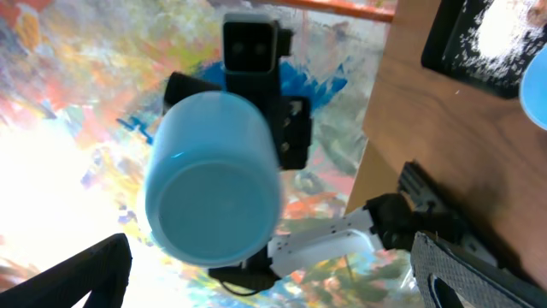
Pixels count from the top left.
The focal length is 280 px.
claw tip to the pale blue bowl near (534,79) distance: 39.8 centimeters
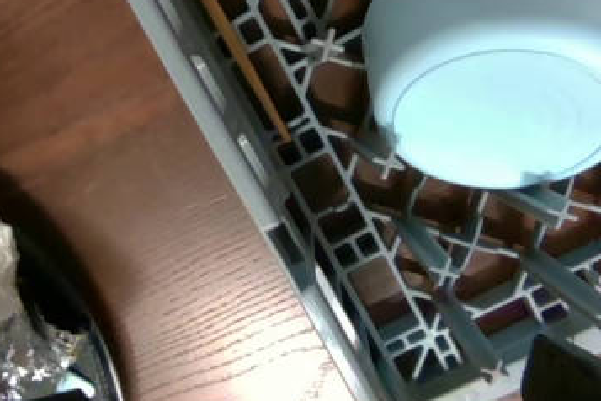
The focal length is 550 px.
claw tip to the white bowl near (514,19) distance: 15.6 centimeters
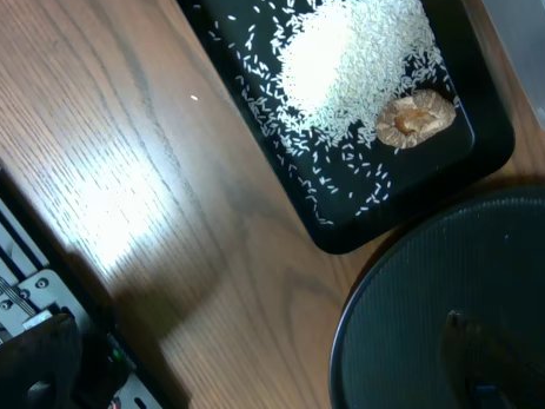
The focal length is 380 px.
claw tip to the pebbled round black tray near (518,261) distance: 37.9 centimeters
